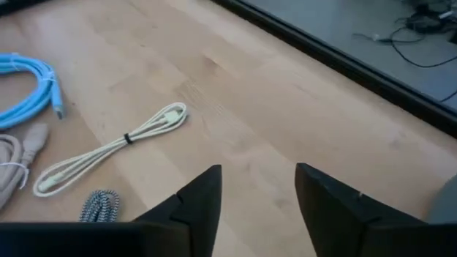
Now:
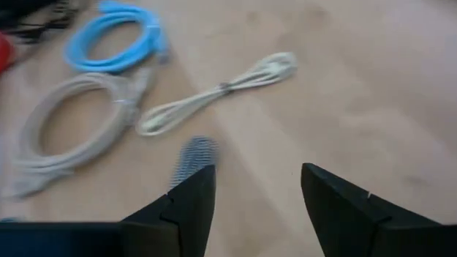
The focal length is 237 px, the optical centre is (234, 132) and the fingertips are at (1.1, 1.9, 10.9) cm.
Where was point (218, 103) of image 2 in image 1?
[119, 155]
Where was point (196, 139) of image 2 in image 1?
[97, 193]
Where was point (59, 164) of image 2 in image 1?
out of view
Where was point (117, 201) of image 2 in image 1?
out of view
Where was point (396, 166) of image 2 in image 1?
[271, 194]
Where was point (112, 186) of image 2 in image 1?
out of view
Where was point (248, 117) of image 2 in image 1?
[149, 165]
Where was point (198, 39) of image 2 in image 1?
[99, 91]
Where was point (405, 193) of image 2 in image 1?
[278, 216]
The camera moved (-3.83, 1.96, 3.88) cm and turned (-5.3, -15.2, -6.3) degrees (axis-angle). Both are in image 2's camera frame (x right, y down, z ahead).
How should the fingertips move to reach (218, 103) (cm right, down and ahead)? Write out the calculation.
In image 1: (119, 155)
Lens distortion: small
Without the rotation = (119, 155) rotated by (5.3, 15.2, 6.3) degrees = (189, 124)
Shift in x = 189 − 218 = -29 px
Pixels from centre = 189 − 234 = -45 px
Depth = (focal length × move right − pixels from centre × move ahead) / shift = (237 × (-3.83) − (-45) × 3.88) / (-29) = (-907.71 − (-174.6)) / (-29) = -733.11 / (-29) = 25.3 cm
Right of the camera = (x − centre x) × depth / focal length = (218 − 234) × 25.3 / 237 = -1.7 cm
Down from the camera = (y − centre y) × depth / focal length = (103 − 132) × 25.3 / 237 = -3.1 cm
Offset = (right, down, depth) − fingertips = (-1.7, -3.1, 25.3) − (1.1, 1.9, 10.9) = (-2.8, -5.0, 14.4) cm
Between the fingers? no
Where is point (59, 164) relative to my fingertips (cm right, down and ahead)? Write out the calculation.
In image 1: out of view, so can't triangulate
Depth ≈ 23.1 cm
Right of the camera ≈ -17.3 cm
Down from the camera ≈ 3.1 cm
Offset = (right, down, depth) − fingertips = (-17.3, 3.1, 23.1) − (1.1, 1.9, 10.9) = (-18.4, 1.2, 12.2) cm
Between the fingers? no
